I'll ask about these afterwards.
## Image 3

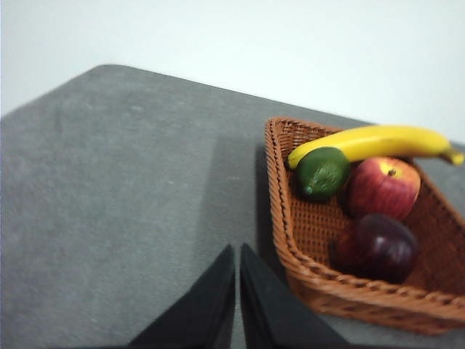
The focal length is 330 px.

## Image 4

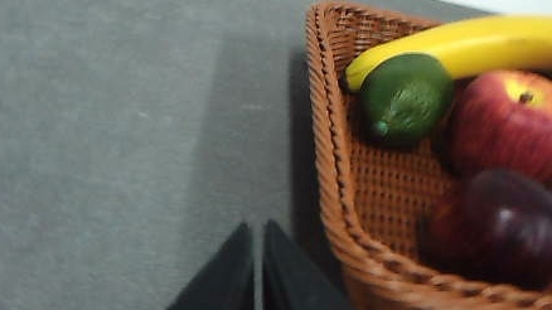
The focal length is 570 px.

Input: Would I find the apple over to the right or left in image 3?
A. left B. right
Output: B
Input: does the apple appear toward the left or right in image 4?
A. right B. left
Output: A
